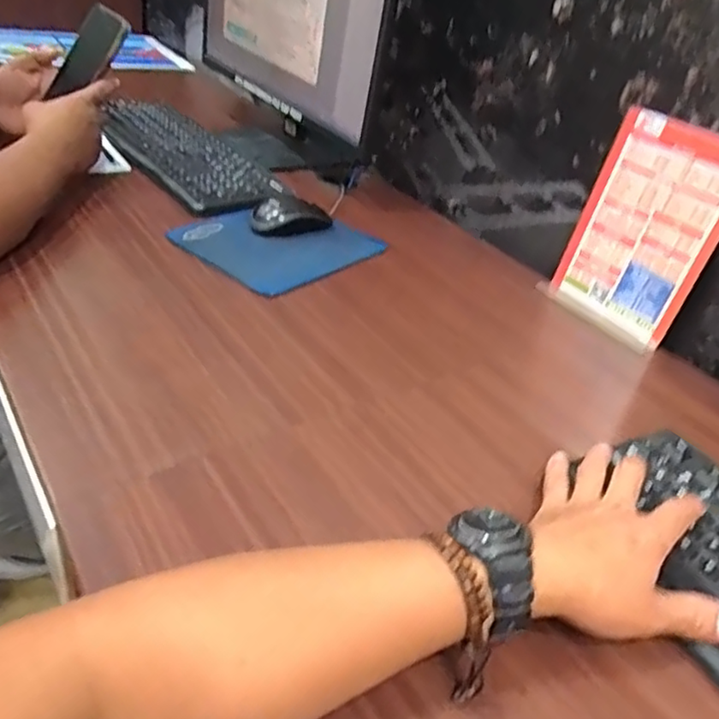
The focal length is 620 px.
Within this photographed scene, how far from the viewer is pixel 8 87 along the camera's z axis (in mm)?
826

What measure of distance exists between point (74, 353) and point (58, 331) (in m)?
0.025

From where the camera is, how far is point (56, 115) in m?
0.710

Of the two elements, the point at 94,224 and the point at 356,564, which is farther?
the point at 94,224

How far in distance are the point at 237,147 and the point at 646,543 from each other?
791 mm

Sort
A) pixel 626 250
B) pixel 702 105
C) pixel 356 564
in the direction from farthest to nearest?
pixel 626 250, pixel 702 105, pixel 356 564

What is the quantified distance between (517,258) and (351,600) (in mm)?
705

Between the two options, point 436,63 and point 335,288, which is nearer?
point 335,288

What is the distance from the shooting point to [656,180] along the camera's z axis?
2.150 feet

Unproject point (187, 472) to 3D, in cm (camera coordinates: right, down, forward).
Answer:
(-12.0, 7.9, 43.2)

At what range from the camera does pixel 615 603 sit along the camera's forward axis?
0.334 m

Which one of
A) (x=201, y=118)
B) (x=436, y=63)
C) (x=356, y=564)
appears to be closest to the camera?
(x=356, y=564)

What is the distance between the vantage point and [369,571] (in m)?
0.298

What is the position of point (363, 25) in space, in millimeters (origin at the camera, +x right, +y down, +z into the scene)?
(5, -425, 786)

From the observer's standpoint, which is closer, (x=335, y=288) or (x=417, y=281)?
(x=335, y=288)

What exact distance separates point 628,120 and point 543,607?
1.823 feet

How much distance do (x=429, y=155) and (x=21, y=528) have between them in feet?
2.536

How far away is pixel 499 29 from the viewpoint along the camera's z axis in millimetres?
785

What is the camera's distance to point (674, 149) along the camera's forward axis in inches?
25.01

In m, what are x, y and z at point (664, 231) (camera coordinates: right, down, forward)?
(0.324, -0.136, 0.656)

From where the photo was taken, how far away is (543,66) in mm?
745

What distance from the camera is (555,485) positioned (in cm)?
42.7

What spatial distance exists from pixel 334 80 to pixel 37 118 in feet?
1.247
